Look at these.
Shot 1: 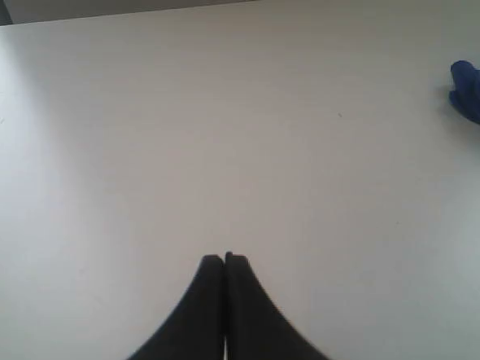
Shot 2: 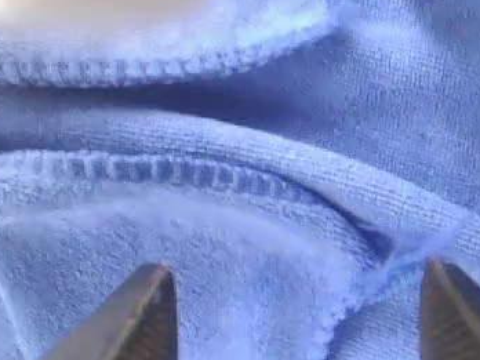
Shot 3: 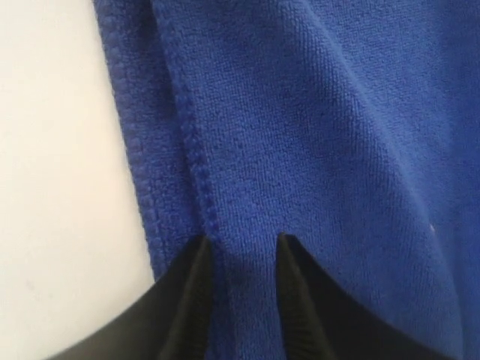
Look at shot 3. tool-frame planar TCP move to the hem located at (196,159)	Left by 15 millimeters, up by 31 millimeters
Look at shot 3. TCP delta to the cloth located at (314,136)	Right by 26 millimeters, up by 34 millimeters, forward by 27 millimeters
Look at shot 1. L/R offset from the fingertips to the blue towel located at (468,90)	Right by 234 millimeters
